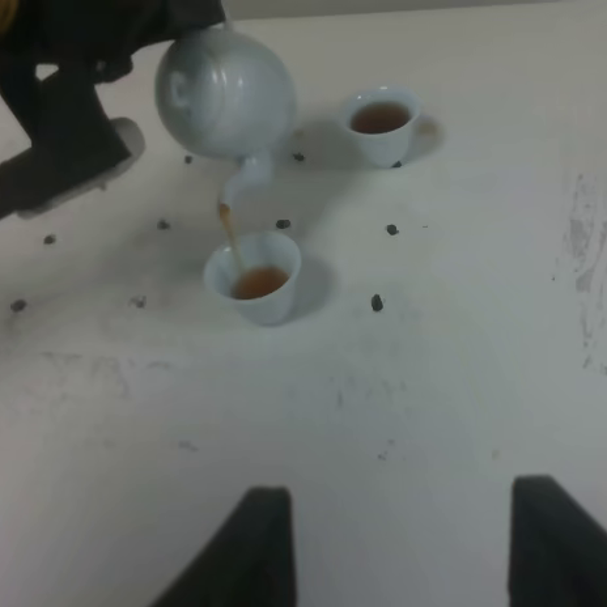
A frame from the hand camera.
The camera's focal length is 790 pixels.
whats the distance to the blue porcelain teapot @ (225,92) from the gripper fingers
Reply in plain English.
The blue porcelain teapot @ (225,92) sits 330 mm from the gripper's fingertips.
